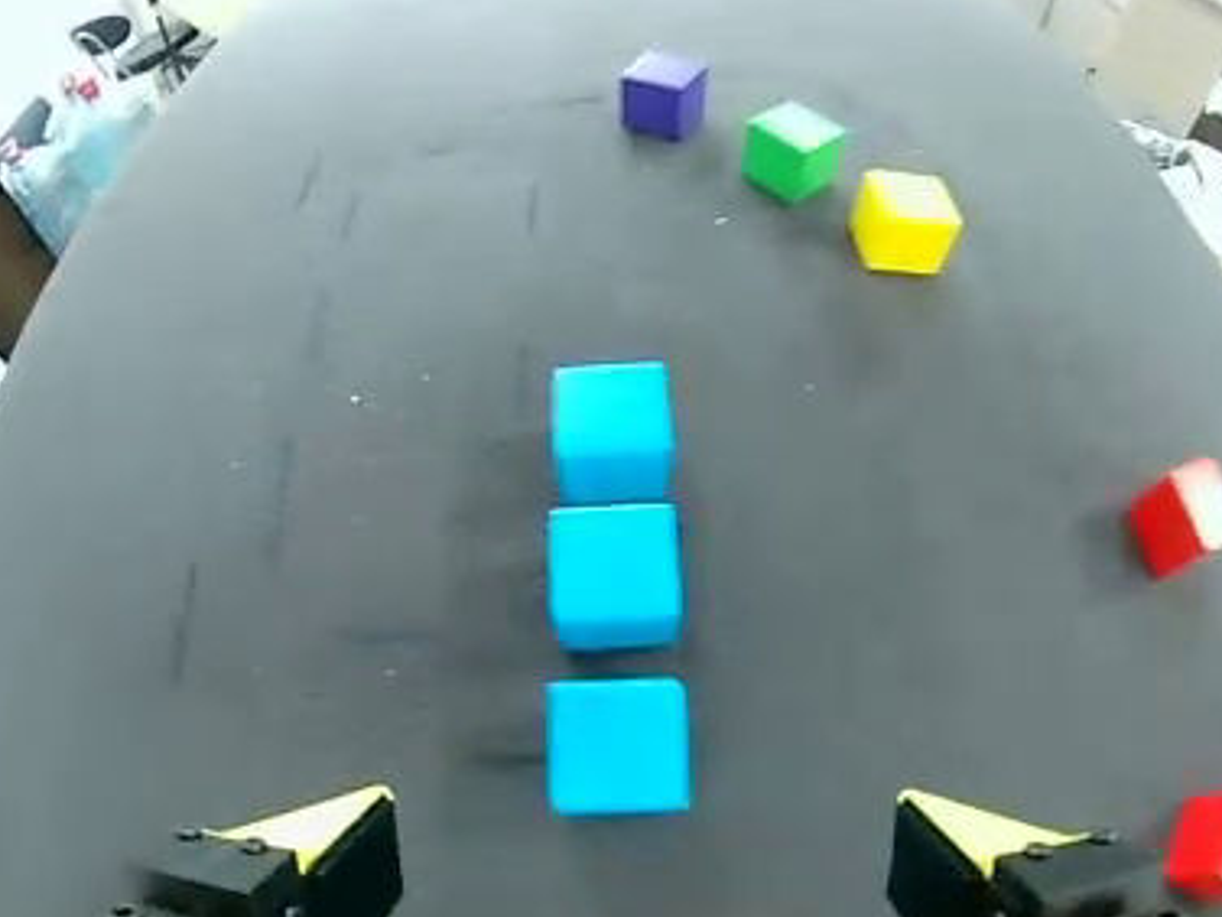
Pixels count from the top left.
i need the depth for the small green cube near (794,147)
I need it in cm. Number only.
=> 23.5
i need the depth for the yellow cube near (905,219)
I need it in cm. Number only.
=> 22.0
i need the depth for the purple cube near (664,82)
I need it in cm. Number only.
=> 25.0
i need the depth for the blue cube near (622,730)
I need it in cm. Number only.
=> 15.3
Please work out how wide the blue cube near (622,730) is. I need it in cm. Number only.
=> 3.2
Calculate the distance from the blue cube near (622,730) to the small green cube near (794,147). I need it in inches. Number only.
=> 9.0
